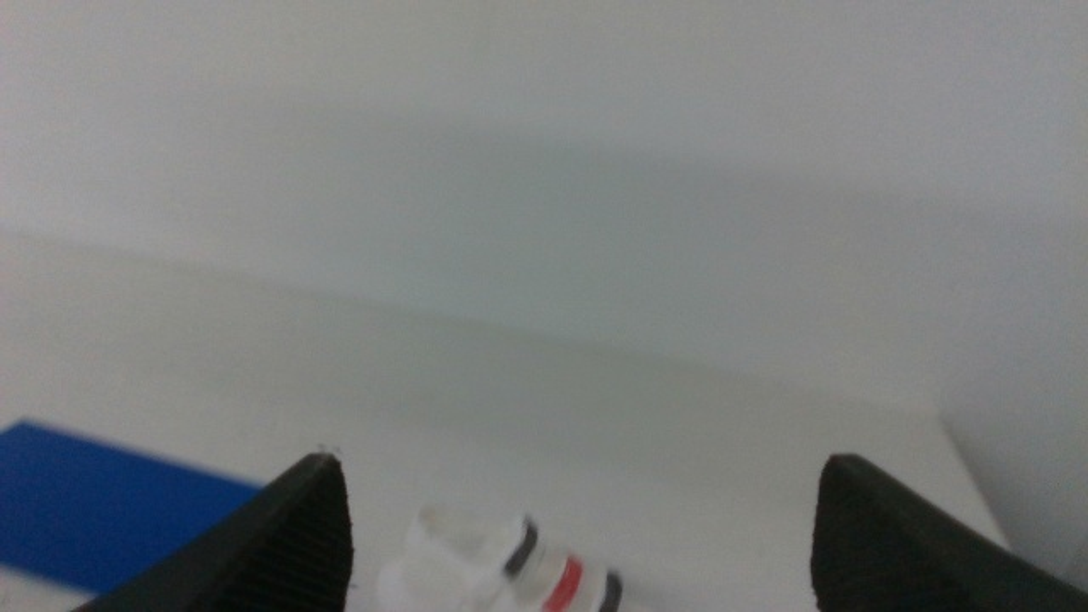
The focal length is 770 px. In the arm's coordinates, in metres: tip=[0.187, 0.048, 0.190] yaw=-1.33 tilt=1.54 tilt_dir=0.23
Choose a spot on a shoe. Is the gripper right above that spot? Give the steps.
Shoe: at (502, 570)
Where the gripper would land: below the picture
Gap right in the picture ≈ 0.003 m
Gap up in the picture ≈ 0.188 m
Picture right, in the arm's axes = (cos(yaw), sin(yaw)) = (cos(-1.33), sin(-1.33)) = (0.238, -0.971)
Picture up, in the arm's axes = (-sin(yaw), cos(yaw)) = (0.971, 0.238)
Move = gap right * picture right + gap up * picture up = 0.003 * (0.238, -0.971) + 0.188 * (0.971, 0.238) = (0.183, 0.042) m
Goal = tip + move = (0.187, 0.048) + (0.183, 0.042) = (0.370, 0.090) m
Length of the move = sqrt(0.183^2 + 0.042^2) = 0.188 m
Lined up (within 0.02 m)? 0.188 >= 0.02, so no
